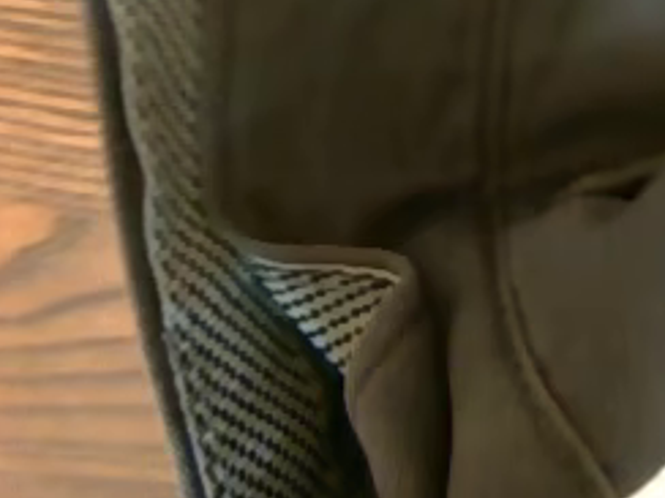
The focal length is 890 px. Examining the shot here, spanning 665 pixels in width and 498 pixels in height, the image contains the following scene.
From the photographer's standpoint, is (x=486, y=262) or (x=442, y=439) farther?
(x=486, y=262)

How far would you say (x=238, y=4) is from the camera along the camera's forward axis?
0.436 feet

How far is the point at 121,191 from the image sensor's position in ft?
0.53

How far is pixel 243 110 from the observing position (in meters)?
0.14

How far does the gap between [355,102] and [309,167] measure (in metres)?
0.01

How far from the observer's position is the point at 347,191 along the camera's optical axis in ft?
0.47

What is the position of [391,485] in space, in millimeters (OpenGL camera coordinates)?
(6, -21, -81)

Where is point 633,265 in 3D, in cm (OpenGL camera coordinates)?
(4.1, -0.2, -11.8)

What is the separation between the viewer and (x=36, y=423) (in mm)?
210

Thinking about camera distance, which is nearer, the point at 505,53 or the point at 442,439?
the point at 442,439

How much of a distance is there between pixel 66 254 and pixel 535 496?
0.397 feet

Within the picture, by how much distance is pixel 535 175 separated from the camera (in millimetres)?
134

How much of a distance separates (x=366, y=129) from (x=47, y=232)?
2.75 inches

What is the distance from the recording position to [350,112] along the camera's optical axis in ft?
0.45

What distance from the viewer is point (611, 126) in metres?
0.13

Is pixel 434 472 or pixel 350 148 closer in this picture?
pixel 434 472

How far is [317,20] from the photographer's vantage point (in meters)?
0.13

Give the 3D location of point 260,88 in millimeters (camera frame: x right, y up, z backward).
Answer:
(-11, 25, -139)

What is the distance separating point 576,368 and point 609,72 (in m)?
0.04

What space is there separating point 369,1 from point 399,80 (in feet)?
0.04
